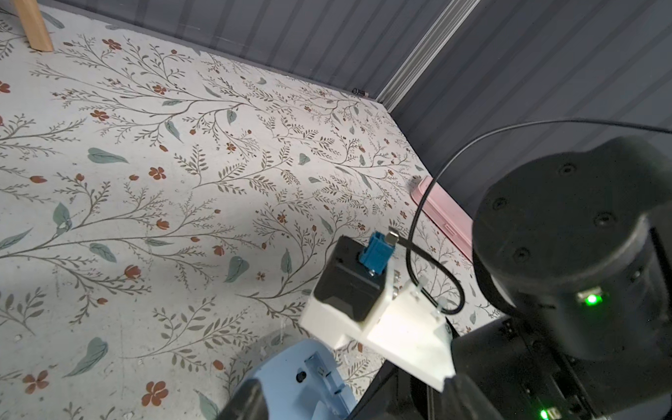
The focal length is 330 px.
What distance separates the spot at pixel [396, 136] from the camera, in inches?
30.8
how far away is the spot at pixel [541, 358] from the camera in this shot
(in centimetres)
15.1
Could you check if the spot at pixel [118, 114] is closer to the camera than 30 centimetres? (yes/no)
no
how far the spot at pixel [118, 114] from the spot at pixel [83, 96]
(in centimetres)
3.3
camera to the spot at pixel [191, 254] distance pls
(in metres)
0.322
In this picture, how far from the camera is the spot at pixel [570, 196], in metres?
0.110
